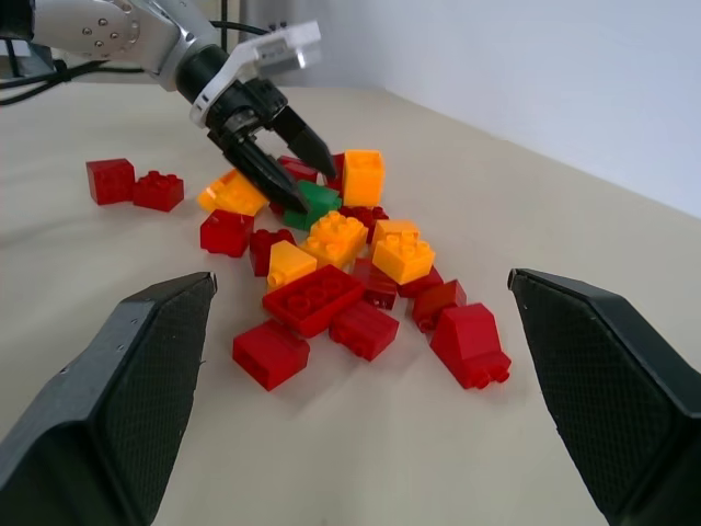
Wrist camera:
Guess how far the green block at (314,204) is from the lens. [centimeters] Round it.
35 cm.
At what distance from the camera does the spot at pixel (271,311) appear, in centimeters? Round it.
25 cm.
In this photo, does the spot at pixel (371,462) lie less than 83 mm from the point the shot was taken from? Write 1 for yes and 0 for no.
0
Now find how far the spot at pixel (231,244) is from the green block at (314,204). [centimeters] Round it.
8 cm.
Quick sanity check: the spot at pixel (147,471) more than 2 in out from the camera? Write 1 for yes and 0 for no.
1
